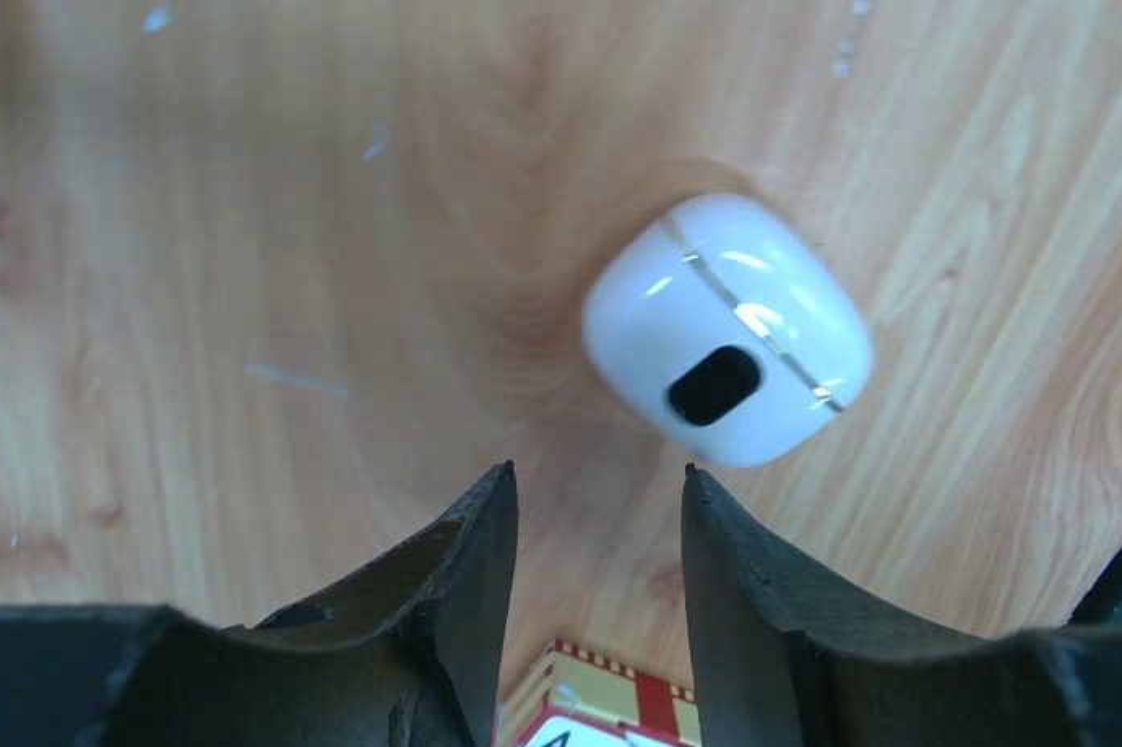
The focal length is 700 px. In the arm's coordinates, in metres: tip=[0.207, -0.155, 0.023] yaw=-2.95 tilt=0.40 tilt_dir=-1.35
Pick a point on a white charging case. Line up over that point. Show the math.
White charging case: at (724, 332)
Where the gripper would land: (601, 438)
Error right in the image: about 0.021 m
Error up in the image: about 0.037 m
Image right, in the arm's axes = (cos(yaw), sin(yaw)) = (cos(-2.95), sin(-2.95)) = (-0.982, -0.190)
Image up, in the arm's axes = (-sin(yaw), cos(yaw)) = (0.190, -0.982)
Move = error right * image right + error up * image up = 0.021 * (-0.982, -0.190) + 0.037 * (0.190, -0.982) = (-0.014, -0.040) m
Goal = tip + move = (0.207, -0.155) + (-0.014, -0.040) = (0.193, -0.195) m
Length of the move = sqrt((-0.014)^2 + (-0.040)^2) = 0.042 m
Already lined up (within 0.02 m)? 0.042 >= 0.02, so no
